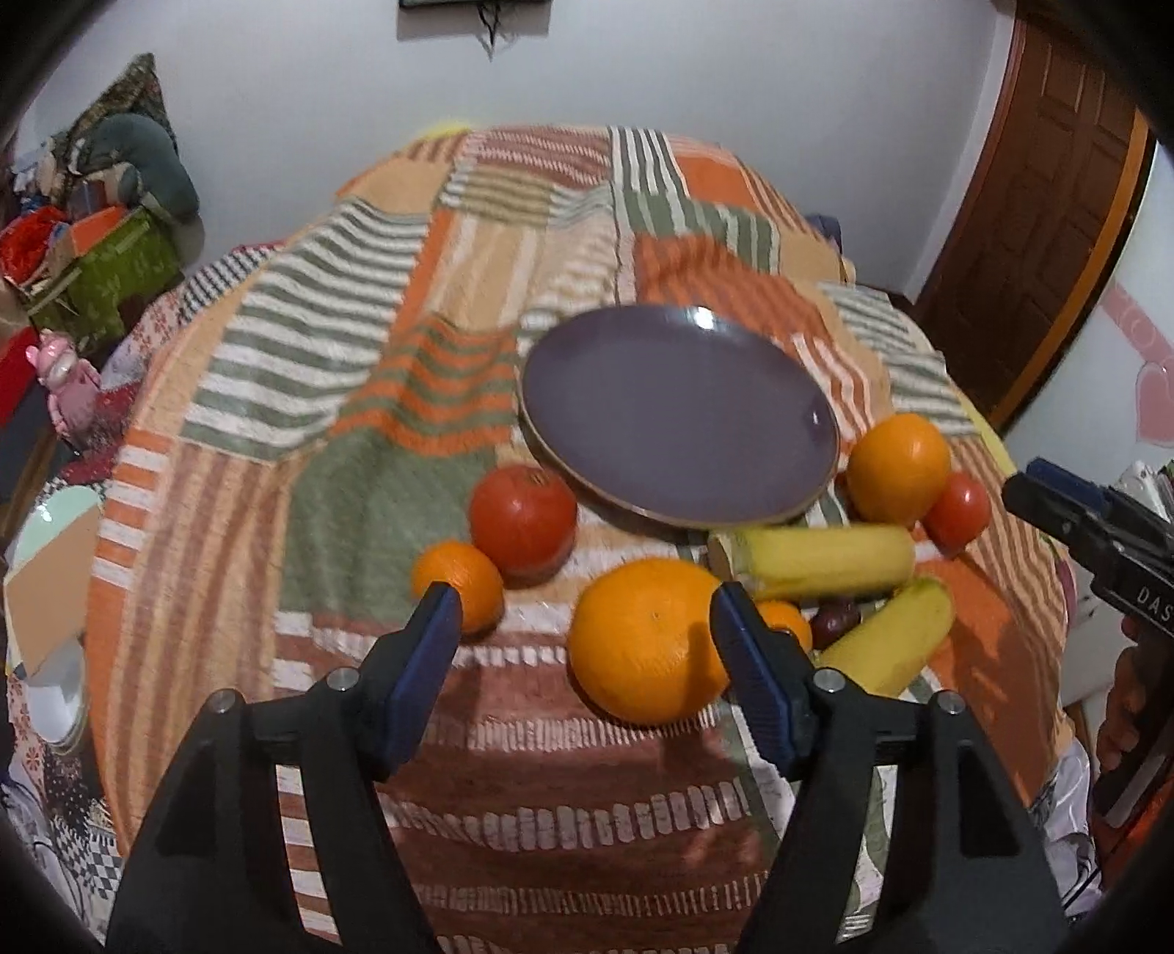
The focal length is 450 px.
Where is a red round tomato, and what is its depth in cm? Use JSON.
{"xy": [523, 511], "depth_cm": 17.1}
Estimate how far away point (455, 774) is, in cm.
12.6
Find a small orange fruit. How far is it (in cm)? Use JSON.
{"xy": [899, 468], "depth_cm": 19.0}
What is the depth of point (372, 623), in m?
0.158
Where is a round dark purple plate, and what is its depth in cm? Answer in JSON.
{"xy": [674, 412], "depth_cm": 26.2}
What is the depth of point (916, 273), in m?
1.640
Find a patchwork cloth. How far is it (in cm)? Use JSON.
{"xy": [315, 432], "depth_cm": 22.3}
